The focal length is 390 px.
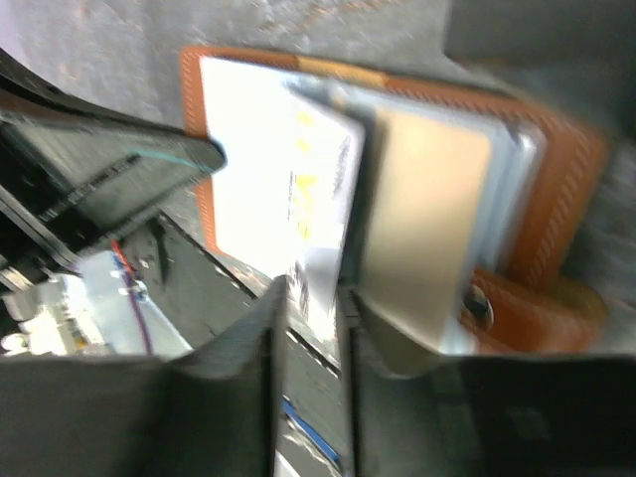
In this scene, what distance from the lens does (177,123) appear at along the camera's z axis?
0.230 meters

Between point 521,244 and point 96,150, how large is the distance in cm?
16.5

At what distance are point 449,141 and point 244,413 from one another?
0.081 m

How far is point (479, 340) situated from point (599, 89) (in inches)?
2.62

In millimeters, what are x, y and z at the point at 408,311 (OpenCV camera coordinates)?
(31, 24, 130)

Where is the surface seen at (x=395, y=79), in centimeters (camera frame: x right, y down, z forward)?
(2.3, -4.7, 11.5)

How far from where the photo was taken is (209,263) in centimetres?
26.1

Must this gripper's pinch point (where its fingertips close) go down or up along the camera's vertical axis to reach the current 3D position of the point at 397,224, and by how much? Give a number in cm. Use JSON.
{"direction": "up", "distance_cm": 2.3}

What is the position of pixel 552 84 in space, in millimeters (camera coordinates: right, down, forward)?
(54, -36, 88)

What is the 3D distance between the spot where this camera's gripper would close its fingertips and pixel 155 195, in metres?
0.087

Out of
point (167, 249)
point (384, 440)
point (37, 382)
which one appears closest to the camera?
point (37, 382)

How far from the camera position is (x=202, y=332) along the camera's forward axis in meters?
0.307

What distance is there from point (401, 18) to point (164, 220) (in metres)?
0.236

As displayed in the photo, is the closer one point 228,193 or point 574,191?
point 574,191

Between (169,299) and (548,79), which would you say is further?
(169,299)

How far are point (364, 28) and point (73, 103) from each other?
0.442ft

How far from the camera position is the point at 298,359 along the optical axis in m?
0.218

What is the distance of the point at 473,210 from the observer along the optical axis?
3.97 inches

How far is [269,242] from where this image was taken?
0.178 m

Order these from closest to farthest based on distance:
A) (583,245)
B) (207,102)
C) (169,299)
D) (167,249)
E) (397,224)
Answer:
(583,245) < (397,224) < (207,102) < (167,249) < (169,299)

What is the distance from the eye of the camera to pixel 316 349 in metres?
0.202

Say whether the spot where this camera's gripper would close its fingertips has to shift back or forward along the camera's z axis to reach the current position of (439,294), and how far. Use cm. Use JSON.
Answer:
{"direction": "back", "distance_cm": 3.1}

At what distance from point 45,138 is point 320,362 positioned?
0.533ft

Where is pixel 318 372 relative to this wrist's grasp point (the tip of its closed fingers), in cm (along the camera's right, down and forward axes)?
(0.3, 5.3, 5.9)

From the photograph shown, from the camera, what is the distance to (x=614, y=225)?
0.297 ft

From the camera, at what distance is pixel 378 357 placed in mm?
79
